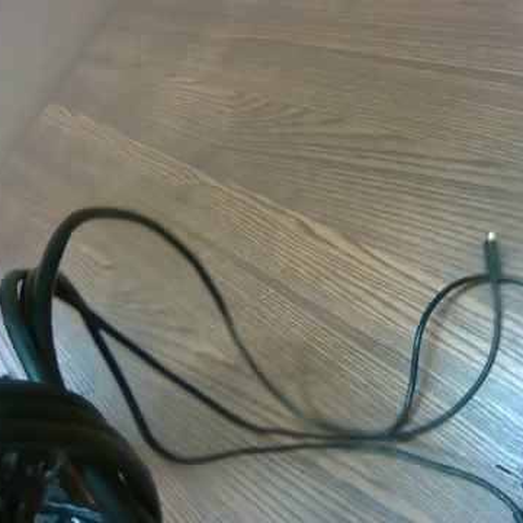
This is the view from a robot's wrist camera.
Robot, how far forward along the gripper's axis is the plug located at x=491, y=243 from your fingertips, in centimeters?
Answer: about 29.5 cm
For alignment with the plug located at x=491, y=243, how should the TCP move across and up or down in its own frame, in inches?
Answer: right by 6.3 in; down by 3.2 in
